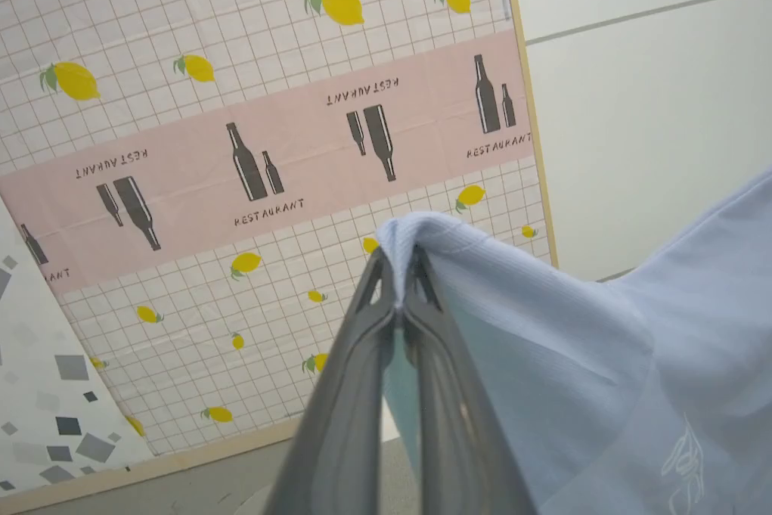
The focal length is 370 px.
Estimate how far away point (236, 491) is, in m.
0.937
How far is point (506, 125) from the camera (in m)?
0.896
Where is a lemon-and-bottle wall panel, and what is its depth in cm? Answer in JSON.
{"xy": [203, 198], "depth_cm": 84.9}
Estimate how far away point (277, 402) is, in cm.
101.7
